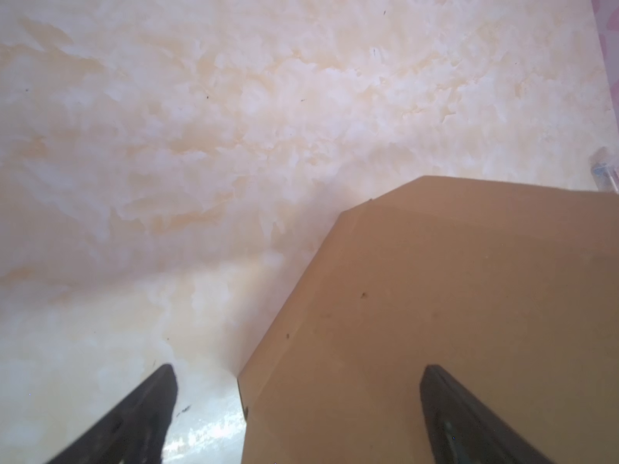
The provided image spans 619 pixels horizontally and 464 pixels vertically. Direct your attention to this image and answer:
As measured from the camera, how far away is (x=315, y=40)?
0.786 feet

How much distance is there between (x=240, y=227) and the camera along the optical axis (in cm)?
19.9

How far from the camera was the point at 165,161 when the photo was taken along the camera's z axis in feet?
0.599

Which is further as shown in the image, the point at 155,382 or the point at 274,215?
the point at 274,215

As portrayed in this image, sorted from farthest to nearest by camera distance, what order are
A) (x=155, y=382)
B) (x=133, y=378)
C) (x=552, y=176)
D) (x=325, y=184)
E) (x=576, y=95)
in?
1. (x=576, y=95)
2. (x=552, y=176)
3. (x=325, y=184)
4. (x=133, y=378)
5. (x=155, y=382)

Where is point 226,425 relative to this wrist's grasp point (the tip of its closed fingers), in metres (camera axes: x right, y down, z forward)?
(-0.054, 0.078, 0.089)

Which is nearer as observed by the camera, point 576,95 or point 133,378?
point 133,378

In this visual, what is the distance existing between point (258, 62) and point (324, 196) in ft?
0.389

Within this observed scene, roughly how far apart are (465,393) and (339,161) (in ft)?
0.626

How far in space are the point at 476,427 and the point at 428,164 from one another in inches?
9.93

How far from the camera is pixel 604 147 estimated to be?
0.420 meters

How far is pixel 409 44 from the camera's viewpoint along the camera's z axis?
28.5 cm

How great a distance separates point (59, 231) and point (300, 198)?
0.164 metres

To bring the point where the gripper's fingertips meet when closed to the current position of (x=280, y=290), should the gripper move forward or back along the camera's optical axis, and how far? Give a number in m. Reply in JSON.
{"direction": "forward", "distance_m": 0.112}

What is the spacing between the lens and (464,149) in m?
0.301

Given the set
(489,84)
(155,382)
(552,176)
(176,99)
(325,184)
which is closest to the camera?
(155,382)

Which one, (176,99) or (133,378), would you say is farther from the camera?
(176,99)

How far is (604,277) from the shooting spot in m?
0.098

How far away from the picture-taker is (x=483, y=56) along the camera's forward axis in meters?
0.330

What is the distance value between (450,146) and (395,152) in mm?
76

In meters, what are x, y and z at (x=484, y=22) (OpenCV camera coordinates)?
(0.219, -0.246, 0.336)

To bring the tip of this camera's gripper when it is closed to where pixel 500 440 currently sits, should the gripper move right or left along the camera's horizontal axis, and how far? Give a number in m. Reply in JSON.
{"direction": "right", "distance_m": 0.050}

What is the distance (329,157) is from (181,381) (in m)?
0.198

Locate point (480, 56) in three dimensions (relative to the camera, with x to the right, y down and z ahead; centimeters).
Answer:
(20.8, -20.1, 32.7)

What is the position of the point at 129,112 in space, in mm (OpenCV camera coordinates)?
(-126, -78, 176)

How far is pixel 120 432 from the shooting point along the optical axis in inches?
2.52

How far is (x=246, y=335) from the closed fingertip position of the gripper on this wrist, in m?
0.110
